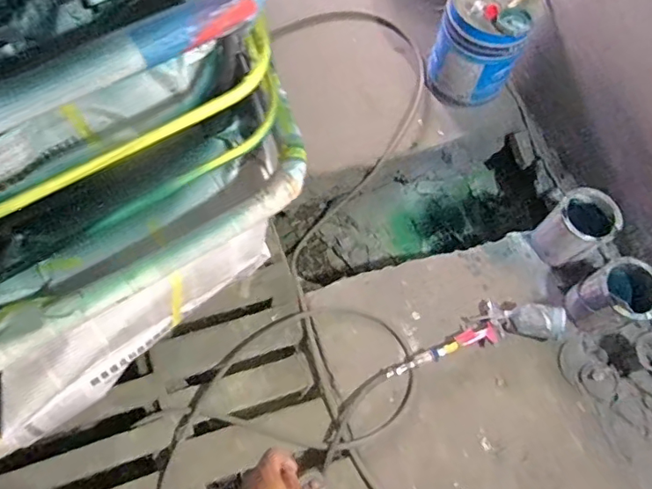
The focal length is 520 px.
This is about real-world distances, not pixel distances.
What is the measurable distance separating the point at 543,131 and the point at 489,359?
0.808 metres

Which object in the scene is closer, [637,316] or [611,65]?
[637,316]

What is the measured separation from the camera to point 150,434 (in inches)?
52.77

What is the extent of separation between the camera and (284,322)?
1.472 metres

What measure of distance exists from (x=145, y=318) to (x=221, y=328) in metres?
0.731

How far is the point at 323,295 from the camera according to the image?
149.2 centimetres

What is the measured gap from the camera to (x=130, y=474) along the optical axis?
4.429 feet

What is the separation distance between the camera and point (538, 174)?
5.935ft

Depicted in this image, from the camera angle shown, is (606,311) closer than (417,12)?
Yes

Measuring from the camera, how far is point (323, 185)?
1810 mm

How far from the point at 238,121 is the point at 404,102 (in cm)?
114.9

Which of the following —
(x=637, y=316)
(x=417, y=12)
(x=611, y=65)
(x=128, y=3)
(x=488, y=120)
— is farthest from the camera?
(x=417, y=12)

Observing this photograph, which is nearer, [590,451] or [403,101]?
[590,451]

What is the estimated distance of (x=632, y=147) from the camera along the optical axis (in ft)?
4.779

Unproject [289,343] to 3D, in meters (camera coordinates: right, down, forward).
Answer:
(-0.100, 0.274, 1.443)

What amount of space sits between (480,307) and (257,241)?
856 millimetres

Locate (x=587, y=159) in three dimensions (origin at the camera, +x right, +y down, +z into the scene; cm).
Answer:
(82.5, -26.8, 162.6)

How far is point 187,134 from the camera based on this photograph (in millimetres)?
767

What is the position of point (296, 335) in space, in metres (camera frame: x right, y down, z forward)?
(-0.081, 0.254, 1.453)

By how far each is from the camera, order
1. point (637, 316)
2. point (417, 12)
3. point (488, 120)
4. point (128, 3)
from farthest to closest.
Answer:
point (417, 12) > point (488, 120) > point (637, 316) > point (128, 3)

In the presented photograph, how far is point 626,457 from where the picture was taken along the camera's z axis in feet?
4.630

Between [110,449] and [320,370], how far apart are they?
0.566m

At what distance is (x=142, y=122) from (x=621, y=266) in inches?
49.90
